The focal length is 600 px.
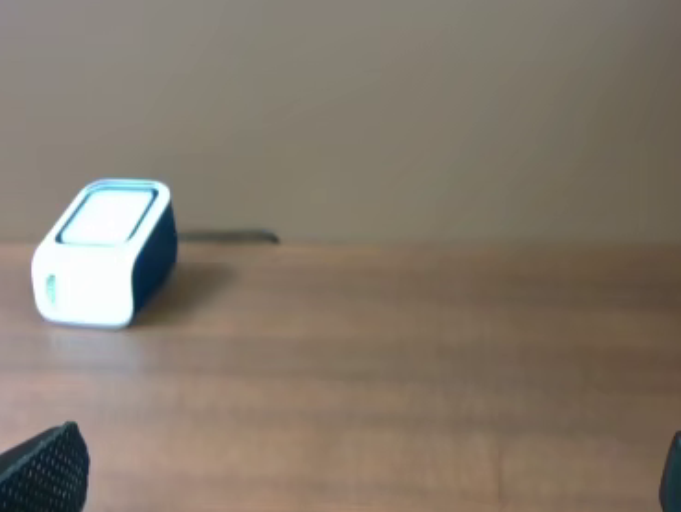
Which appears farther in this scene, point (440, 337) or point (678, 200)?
point (678, 200)

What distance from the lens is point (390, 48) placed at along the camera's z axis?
557 millimetres

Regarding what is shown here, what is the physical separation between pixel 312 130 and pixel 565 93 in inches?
9.80

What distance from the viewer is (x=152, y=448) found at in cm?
37.8

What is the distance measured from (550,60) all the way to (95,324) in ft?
1.539

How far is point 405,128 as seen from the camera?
0.589 metres

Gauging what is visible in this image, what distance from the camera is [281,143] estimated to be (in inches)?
23.93

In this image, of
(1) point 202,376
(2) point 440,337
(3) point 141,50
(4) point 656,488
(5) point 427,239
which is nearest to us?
(4) point 656,488

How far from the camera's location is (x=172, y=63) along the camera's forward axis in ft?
1.915

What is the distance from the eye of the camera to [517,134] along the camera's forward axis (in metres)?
0.580

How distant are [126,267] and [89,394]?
106 mm

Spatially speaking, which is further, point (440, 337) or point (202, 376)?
point (440, 337)

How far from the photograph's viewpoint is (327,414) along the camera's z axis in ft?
1.306

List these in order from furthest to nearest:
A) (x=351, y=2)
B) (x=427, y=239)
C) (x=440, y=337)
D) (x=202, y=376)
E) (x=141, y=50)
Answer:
1. (x=427, y=239)
2. (x=141, y=50)
3. (x=351, y=2)
4. (x=440, y=337)
5. (x=202, y=376)

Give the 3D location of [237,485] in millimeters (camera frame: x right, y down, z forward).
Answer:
(-58, 130, 348)

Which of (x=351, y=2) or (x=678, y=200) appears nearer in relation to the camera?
(x=351, y=2)

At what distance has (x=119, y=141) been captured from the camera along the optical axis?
24.54 inches

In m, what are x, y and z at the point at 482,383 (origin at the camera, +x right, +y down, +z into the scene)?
(0.101, 0.090, 0.420)

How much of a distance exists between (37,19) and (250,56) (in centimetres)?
20.5

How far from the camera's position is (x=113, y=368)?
45.7cm

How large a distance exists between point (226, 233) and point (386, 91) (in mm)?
231

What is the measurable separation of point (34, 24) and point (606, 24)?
53.9 centimetres

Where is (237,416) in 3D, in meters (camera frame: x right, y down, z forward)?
(-0.067, 0.105, 0.401)
